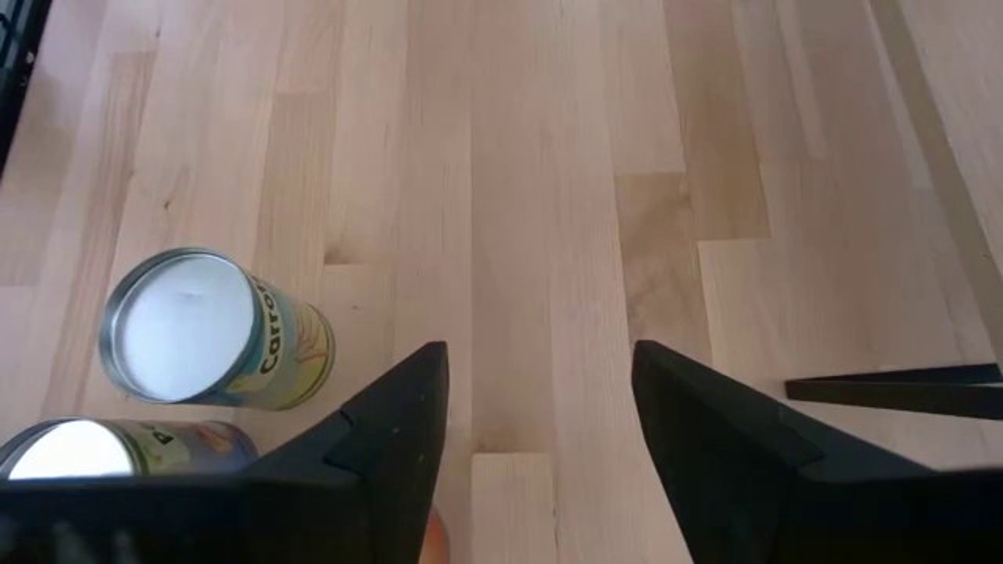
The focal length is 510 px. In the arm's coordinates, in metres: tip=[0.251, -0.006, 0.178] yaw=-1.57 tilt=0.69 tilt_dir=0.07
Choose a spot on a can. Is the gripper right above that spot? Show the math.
Can: pixel (210, 339)
Going straight down, the gripper lands at: (538, 418)
Gap right in the picture ≈ -0.140 m
Gap up in the picture ≈ 0.026 m
Picture right, in the arm's axes = (cos(yaw), sin(yaw)) = (cos(-1.57), sin(-1.57)) = (0.001, -1.000)
Picture up, in the arm's axes = (-sin(yaw), cos(yaw)) = (1.000, 0.001)
Move = gap right × picture right + gap up × picture up = -0.140 × (0.001, -1.000) + 0.026 × (1.000, 0.001) = (0.026, 0.140) m
Target = tip + move = (0.251, -0.006) + (0.026, 0.140) = (0.277, 0.134) m
Length of the move = √(0.026² + 0.140²) = 0.142 m
Lined up (within 0.02 m)? 0.142 ≥ 0.02, so no
